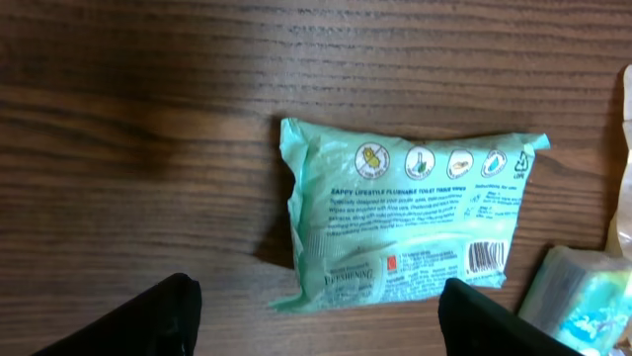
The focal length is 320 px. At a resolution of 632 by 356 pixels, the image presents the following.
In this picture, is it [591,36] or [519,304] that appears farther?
[519,304]

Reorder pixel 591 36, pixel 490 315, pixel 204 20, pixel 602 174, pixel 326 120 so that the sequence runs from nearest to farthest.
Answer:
pixel 490 315, pixel 204 20, pixel 326 120, pixel 591 36, pixel 602 174

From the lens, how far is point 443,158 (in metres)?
0.12

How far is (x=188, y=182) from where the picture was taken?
12.3 cm

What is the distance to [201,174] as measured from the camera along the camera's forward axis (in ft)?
0.41

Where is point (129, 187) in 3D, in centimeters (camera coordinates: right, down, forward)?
(-7.0, 0.3, 11.8)

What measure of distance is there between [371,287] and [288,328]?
5.5 centimetres

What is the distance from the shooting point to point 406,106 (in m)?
0.14

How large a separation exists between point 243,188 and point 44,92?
72 mm

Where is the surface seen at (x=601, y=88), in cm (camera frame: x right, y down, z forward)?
(14.6, -4.6, 16.2)

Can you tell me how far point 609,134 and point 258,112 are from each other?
0.19 metres

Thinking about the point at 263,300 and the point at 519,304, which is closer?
the point at 263,300

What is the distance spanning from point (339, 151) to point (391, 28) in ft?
0.18

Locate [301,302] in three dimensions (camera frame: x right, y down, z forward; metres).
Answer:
(-0.006, 0.049, 0.129)

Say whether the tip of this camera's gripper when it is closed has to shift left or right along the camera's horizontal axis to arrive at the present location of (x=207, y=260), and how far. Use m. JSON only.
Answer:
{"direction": "left", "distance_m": 0.045}

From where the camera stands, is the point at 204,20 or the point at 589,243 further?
the point at 589,243

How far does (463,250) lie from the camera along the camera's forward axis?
0.14 meters

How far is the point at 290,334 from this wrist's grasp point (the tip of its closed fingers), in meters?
0.08

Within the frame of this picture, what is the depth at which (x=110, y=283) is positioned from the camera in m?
0.13

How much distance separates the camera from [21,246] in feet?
0.38

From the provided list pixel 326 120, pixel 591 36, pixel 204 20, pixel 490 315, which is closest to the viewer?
pixel 490 315

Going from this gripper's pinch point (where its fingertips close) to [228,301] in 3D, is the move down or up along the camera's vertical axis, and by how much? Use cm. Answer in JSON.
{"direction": "down", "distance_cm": 2.1}

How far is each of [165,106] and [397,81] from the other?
9.1 centimetres

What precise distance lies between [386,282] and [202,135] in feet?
0.30

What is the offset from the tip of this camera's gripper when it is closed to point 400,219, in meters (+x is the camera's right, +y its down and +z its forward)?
(0.033, -0.018, 0.030)

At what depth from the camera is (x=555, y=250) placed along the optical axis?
18.4 centimetres

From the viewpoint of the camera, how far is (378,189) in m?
0.12
